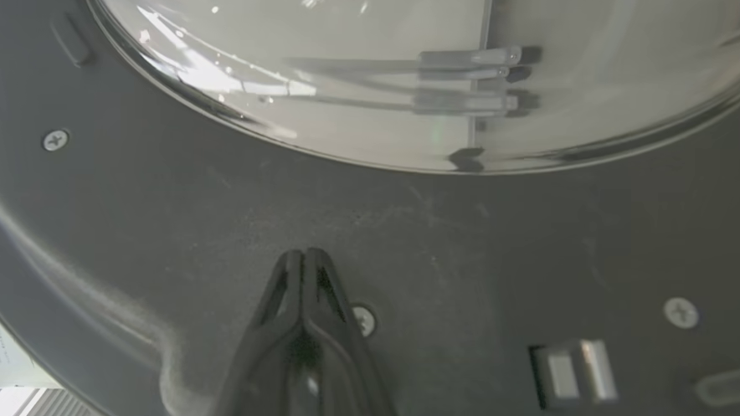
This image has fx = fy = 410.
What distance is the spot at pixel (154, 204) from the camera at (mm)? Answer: 113mm
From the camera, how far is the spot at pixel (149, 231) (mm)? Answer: 109mm
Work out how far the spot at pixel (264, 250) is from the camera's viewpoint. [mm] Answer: 111mm
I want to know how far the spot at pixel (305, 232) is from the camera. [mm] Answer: 115mm
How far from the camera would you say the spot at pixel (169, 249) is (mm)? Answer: 108mm
